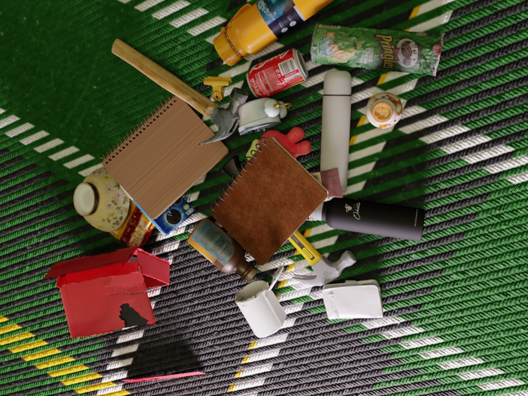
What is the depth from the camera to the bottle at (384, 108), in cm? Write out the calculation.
Edge pixels: (366, 110), (403, 110)
Real size across the view ≈ 6.5 cm
Apparent size = 403 - 366 = 37 px
Focal length ≈ 500 px
Depth = focal length · real size / apparent size = 500 · 6.5 / 37 = 87.8 cm
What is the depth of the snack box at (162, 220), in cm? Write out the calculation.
Edge pixels: (125, 191), (166, 235)
Real size across the view ≈ 12.6 cm
Apparent size = √((166 - 125)² + (235 - 191)²) = 60 px
Depth = focal length · real size / apparent size = 500 · 12.6 / 60 = 105.0 cm
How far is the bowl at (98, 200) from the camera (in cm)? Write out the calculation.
Edge pixels: (80, 183), (122, 225)
Real size across the view ≈ 12.8 cm
Apparent size = √((122 - 80)² + (225 - 183)²) = 59 px
Depth = focal length · real size / apparent size = 500 · 12.8 / 59 = 108.5 cm
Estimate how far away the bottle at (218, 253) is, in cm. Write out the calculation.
Edge pixels: (194, 228), (254, 278)
Real size across the view ≈ 16.2 cm
Apparent size = √((254 - 194)² + (278 - 228)²) = 78 px
Depth = focal length · real size / apparent size = 500 · 16.2 / 78 = 103.8 cm
